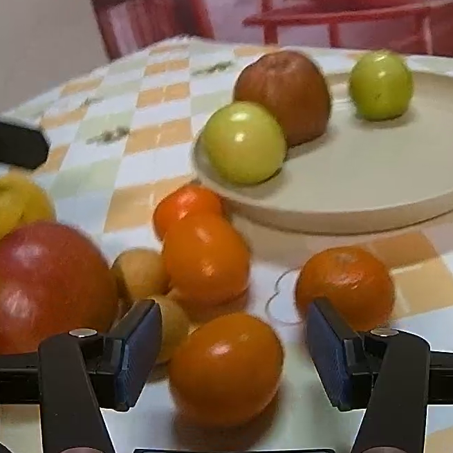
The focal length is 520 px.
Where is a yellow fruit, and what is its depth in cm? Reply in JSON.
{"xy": [10, 202], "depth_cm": 24.9}
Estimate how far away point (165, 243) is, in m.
0.225
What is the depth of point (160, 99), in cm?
49.8
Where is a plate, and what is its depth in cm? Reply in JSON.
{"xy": [390, 174], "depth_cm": 28.3}
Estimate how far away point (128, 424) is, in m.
0.172
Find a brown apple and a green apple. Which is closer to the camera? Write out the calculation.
Brown apple: pixel (286, 84), depth ~ 31.3 cm
Green apple: pixel (244, 140), depth ~ 28.2 cm
Depths: 28.2 < 31.3
Closer to the camera: green apple
